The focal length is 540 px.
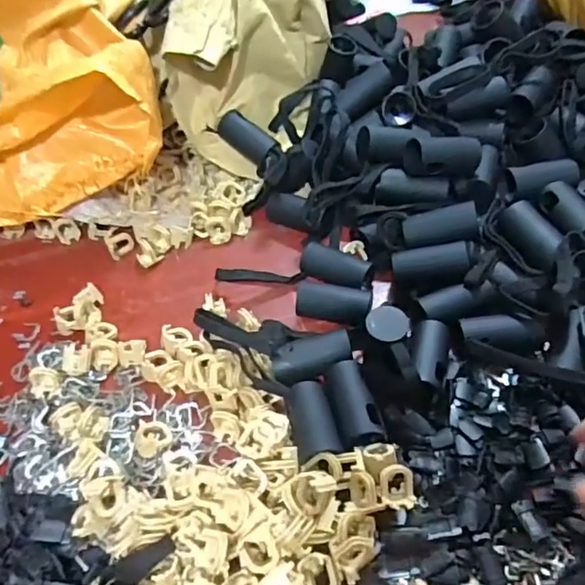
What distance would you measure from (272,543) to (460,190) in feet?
1.068

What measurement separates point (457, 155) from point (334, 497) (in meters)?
0.300

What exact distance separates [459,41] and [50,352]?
534 mm

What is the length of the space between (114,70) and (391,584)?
0.434m

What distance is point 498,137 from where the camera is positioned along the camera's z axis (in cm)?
50.0

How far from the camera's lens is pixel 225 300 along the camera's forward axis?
48.2 cm

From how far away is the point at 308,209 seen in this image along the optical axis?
0.486 metres

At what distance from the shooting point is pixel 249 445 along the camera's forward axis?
1.201 feet

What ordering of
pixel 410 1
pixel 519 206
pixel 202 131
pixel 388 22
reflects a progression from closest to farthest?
pixel 519 206, pixel 202 131, pixel 388 22, pixel 410 1

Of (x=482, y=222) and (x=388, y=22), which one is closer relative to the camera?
(x=482, y=222)

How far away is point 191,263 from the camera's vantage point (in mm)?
516

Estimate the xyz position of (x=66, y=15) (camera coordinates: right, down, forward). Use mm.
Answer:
(-218, -267, 519)

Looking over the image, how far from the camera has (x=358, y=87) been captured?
1.739ft

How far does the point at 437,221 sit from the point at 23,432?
36.7 cm

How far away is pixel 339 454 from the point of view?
35.1cm

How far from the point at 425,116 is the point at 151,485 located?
39.2cm

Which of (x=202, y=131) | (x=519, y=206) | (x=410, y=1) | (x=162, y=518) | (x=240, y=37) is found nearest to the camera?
(x=162, y=518)

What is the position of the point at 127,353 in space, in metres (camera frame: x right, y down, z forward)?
(-0.134, 0.049, 0.437)

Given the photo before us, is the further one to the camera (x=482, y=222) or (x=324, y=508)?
(x=482, y=222)

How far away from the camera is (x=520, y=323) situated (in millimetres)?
407

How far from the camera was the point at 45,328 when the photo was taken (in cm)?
47.6

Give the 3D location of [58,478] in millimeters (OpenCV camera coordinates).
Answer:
(-165, 131, 380)

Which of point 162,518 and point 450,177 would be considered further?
point 450,177
